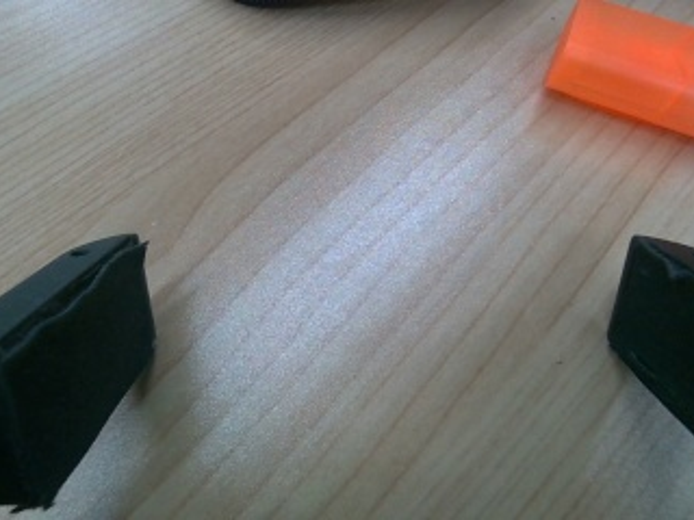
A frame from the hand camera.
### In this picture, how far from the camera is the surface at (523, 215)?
10.8 cm

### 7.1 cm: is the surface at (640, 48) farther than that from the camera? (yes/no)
yes

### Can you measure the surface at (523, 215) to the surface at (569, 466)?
5.3 cm

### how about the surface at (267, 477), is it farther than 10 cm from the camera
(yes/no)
no

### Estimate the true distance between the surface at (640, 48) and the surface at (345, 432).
10.7 cm

